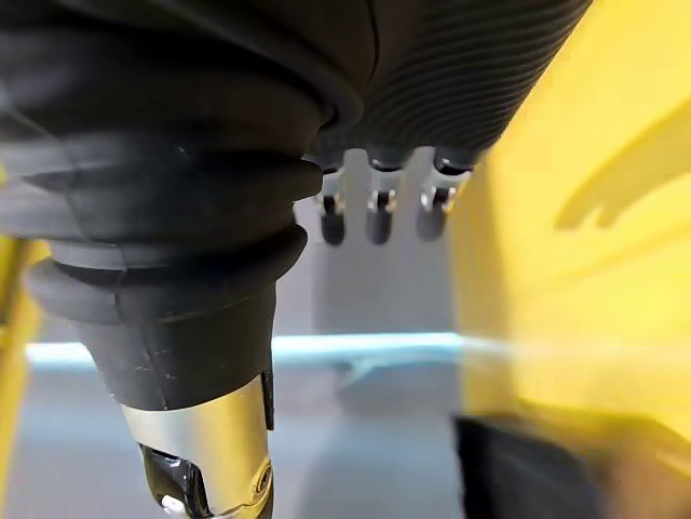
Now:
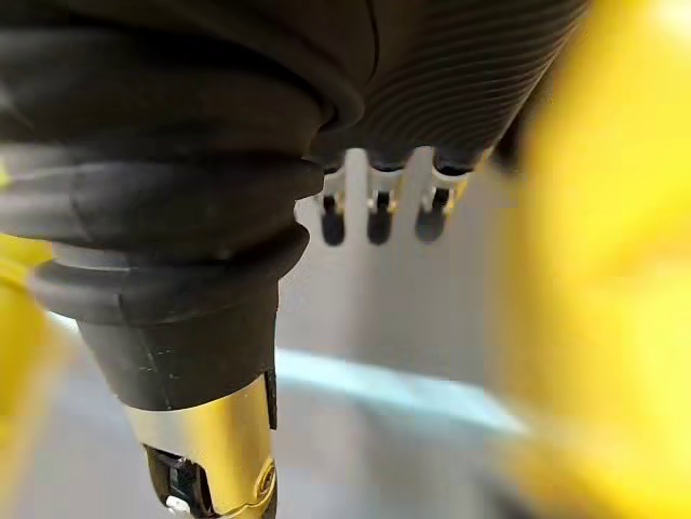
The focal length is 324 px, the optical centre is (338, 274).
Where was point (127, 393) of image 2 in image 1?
on the gripper
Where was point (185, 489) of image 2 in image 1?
on the gripper
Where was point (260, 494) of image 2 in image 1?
on the gripper
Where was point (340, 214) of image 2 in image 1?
on the gripper
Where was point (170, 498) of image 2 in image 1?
on the gripper
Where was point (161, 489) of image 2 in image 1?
on the gripper
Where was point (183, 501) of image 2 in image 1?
on the gripper
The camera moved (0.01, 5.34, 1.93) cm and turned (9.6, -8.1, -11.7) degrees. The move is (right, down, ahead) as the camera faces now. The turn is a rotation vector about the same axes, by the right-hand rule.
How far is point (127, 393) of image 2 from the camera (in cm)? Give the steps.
Match in image 1: it moves with the camera, so can't triangulate
Depth ≈ 6.8 cm
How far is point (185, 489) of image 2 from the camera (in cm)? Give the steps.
Match in image 1: it moves with the camera, so can't triangulate
Depth ≈ 8.3 cm
